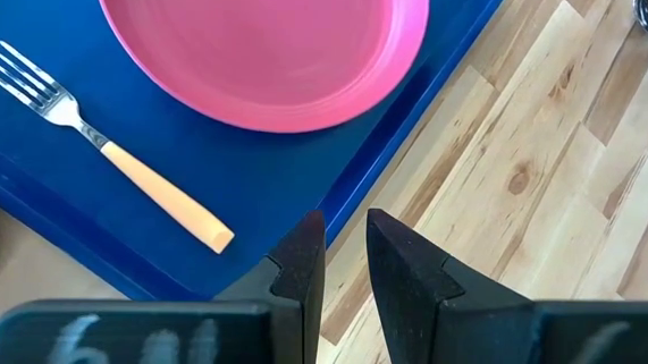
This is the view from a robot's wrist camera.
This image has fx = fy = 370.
Prompt: Vertically, in the tool's frame, how far is it from the tool tip's line to the fork? Give it in metres. Number only. Count down as positive.
Response: -0.013

Prompt: The gripper needs to line up with the fork; what side-to-side move does that take? Give it in metres. Number only. Positive means left.
Response: 0.201

Prompt: What's the approach distance from the fingertips to the fork? Give it in metres. Number only.
Response: 0.158

